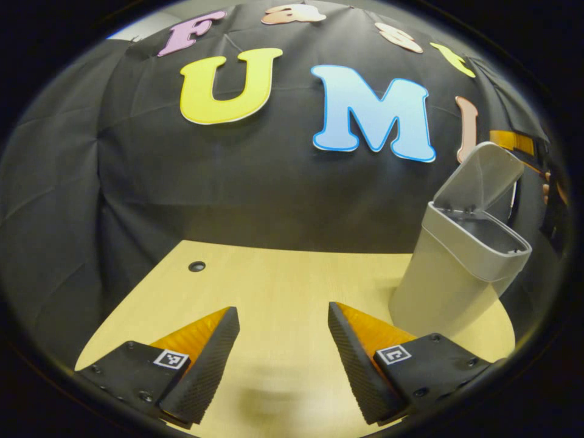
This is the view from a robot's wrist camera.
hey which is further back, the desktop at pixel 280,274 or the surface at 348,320 desktop at pixel 280,274
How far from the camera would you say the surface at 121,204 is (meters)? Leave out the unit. 0.586
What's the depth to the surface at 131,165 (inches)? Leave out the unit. 20.6
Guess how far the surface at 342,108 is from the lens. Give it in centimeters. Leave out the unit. 44.5
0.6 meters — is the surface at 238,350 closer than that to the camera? Yes
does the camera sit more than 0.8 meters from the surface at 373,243 No
